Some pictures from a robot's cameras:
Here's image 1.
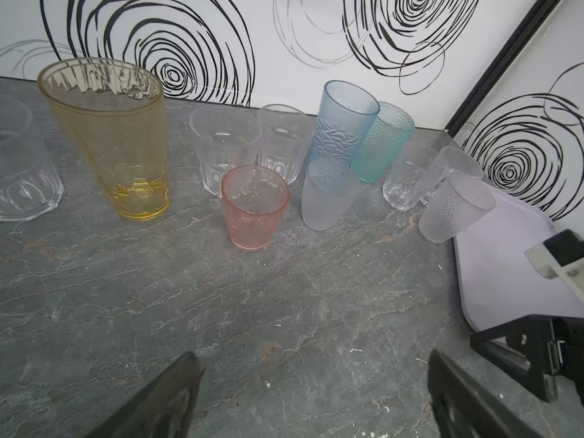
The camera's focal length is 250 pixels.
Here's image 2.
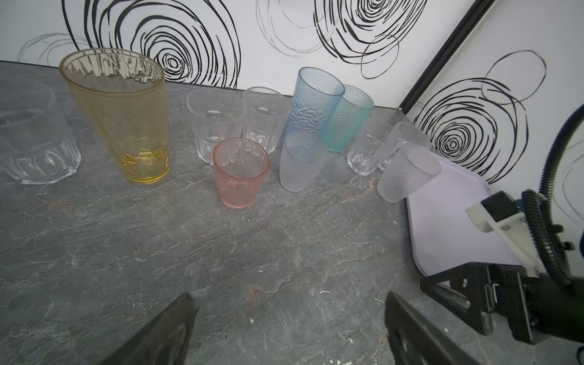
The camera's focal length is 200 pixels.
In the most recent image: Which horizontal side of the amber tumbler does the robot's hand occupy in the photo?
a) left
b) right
b)
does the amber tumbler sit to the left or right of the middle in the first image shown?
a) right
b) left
b)
